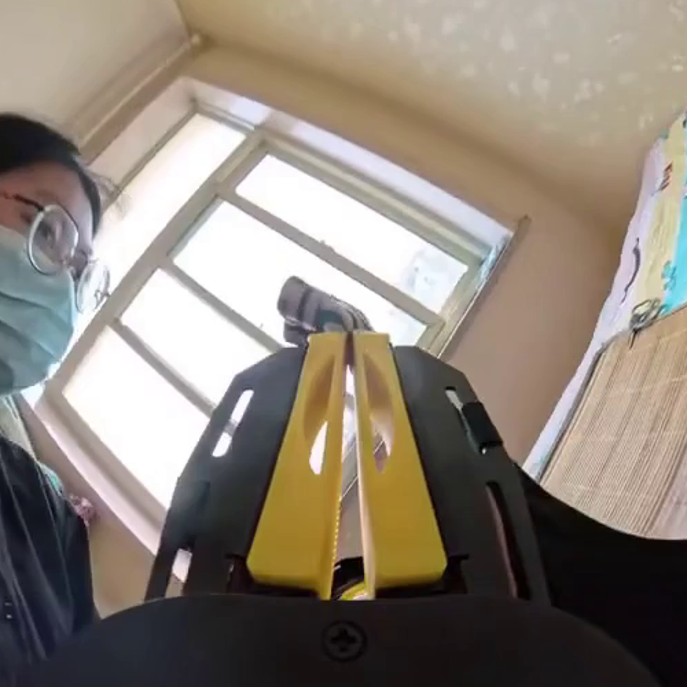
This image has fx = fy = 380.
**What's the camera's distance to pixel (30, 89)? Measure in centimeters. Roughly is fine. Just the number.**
125

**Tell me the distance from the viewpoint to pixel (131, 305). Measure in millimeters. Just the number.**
1717

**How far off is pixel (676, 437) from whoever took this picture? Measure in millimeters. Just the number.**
326

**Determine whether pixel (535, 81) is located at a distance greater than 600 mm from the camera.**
yes

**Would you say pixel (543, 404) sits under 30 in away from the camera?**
no

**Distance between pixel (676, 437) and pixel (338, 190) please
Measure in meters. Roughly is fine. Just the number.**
1.60

